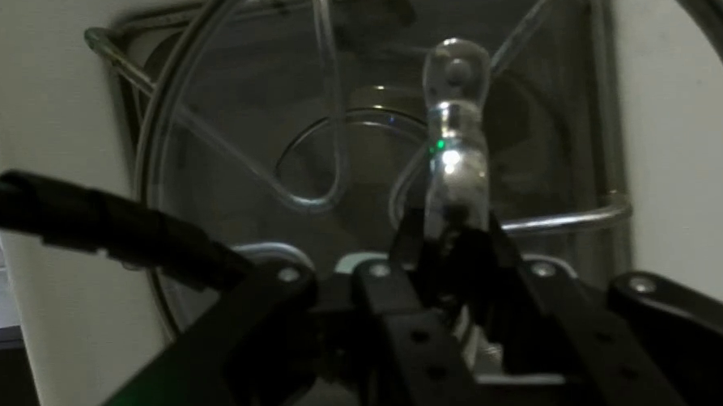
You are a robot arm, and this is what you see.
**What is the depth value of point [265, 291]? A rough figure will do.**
The depth is 12 centimetres.

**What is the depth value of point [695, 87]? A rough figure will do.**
The depth is 25 centimetres.

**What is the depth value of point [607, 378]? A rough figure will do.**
The depth is 9 centimetres.

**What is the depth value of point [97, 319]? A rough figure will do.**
The depth is 29 centimetres.

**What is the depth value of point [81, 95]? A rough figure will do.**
The depth is 27 centimetres.

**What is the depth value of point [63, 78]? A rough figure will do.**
The depth is 27 centimetres.

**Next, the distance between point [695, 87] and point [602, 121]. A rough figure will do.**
About 4 centimetres, straight-line.

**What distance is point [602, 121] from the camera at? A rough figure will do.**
25 centimetres, roughly.

